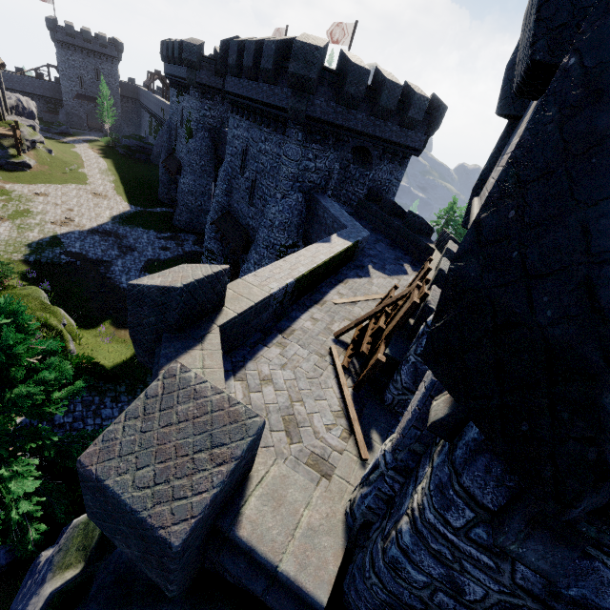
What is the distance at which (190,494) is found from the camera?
9.35 ft

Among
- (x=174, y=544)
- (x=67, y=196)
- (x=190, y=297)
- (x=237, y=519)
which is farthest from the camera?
(x=67, y=196)

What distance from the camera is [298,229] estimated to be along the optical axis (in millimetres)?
19422

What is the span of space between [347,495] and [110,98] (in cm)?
8603

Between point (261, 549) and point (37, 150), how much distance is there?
53788mm

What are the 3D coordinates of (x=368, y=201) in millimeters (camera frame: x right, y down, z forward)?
(4361, -7115, 20984)

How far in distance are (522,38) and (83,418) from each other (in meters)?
17.5

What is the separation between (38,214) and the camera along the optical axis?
28.5 m

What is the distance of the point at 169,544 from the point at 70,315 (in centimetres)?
2179

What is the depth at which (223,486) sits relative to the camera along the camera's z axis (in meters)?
2.95

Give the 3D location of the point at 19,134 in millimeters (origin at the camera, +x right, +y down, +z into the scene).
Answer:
(-33197, -19785, 35469)

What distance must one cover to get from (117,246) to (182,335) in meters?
27.6

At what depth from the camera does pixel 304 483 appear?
151 inches

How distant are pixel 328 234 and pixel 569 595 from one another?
51.3ft

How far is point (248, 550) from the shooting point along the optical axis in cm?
316

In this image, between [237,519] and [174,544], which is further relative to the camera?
[237,519]

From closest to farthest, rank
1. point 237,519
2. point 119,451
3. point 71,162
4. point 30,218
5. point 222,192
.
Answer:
point 119,451 → point 237,519 → point 222,192 → point 30,218 → point 71,162

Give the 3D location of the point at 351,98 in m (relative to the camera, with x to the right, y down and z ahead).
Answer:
(2.41, -10.77, 15.92)

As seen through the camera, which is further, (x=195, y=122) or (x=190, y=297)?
(x=195, y=122)

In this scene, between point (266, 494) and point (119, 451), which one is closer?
point (119, 451)

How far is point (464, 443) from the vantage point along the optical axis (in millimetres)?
2076

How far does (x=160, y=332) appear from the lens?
561 centimetres

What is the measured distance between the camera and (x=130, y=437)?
10.3 ft
